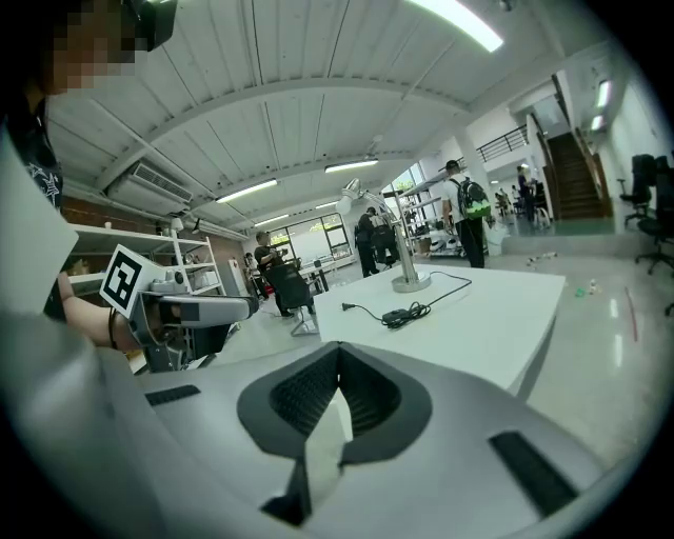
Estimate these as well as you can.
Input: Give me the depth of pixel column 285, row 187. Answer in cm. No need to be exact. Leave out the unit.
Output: 350
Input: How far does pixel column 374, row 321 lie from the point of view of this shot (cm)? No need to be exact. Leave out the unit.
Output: 41
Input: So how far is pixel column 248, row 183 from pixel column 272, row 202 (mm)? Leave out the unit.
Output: 1312
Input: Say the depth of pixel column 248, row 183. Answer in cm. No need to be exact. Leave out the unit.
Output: 271
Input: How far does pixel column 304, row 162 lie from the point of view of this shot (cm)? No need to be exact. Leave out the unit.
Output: 284
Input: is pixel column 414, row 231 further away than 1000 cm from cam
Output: no
